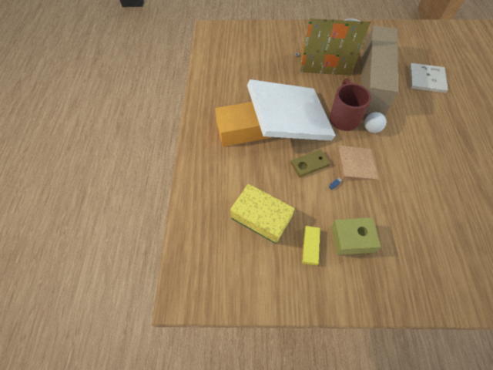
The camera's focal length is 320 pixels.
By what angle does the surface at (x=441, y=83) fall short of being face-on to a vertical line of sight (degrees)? 0°
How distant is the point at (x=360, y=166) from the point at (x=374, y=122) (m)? 0.102 meters
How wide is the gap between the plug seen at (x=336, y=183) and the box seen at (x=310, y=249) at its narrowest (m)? 0.089 meters
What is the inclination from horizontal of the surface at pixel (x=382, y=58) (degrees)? 0°
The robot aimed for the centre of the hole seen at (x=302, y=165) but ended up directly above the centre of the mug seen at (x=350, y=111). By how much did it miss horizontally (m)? 0.167 meters
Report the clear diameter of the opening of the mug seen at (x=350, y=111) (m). 0.061 meters
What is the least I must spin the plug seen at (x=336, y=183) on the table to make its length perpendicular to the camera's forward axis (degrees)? 42°
